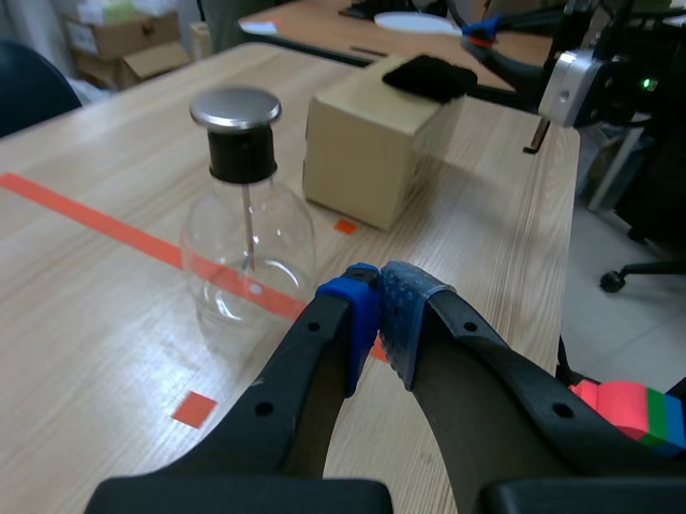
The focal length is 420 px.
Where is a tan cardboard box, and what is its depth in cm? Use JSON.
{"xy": [113, 40], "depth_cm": 187.7}
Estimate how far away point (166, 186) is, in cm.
42.7
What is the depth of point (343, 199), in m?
0.41
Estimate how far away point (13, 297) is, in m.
0.31
